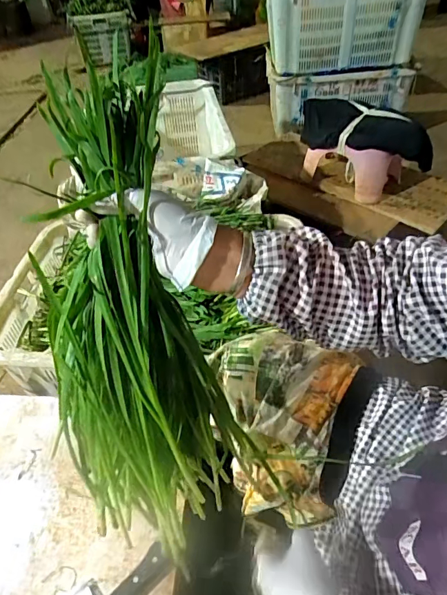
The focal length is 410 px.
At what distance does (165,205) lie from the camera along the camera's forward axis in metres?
0.37

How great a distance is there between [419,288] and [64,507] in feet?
1.93

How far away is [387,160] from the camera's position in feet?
4.21

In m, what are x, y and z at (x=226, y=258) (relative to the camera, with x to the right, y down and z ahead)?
(0.003, -0.036, 0.383)

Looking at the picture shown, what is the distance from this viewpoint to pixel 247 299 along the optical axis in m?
0.39

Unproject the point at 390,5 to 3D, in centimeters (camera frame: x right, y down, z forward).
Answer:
(66.8, -116.7, 164.1)

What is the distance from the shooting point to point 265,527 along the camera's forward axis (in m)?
0.51

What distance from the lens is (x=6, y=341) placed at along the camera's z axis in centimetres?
86.9

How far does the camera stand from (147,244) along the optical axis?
38.2 cm

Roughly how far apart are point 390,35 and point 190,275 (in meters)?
1.95

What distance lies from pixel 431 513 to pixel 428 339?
16.2 cm

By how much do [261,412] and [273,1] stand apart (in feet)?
4.62

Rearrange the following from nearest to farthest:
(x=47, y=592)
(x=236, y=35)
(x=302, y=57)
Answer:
1. (x=47, y=592)
2. (x=302, y=57)
3. (x=236, y=35)

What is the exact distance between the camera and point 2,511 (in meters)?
0.62

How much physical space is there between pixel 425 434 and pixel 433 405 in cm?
4.6

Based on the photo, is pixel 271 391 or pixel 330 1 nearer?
pixel 271 391

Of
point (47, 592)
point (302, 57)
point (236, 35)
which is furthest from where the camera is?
point (236, 35)

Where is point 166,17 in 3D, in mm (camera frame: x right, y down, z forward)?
(-323, -1593, 2333)

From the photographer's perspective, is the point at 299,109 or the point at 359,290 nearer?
the point at 359,290

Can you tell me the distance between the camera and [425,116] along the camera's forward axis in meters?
2.20

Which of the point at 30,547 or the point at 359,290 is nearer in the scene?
the point at 359,290

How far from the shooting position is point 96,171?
0.38m

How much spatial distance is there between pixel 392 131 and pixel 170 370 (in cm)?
119.7
